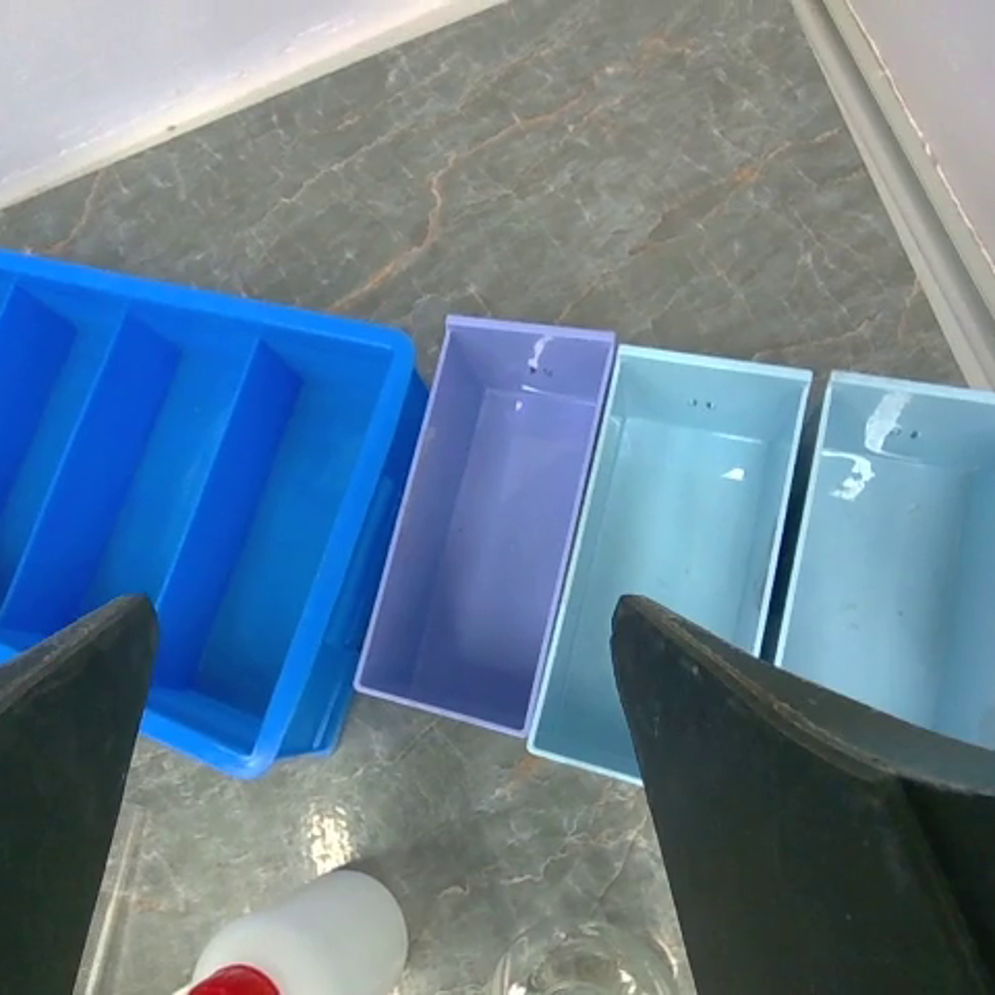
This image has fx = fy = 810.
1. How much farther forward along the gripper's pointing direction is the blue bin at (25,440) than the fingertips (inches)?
Looks like 10.5 in.
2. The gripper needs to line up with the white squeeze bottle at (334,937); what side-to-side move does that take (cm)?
For the white squeeze bottle at (334,937): 2.0 cm left.
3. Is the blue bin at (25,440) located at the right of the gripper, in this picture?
nope
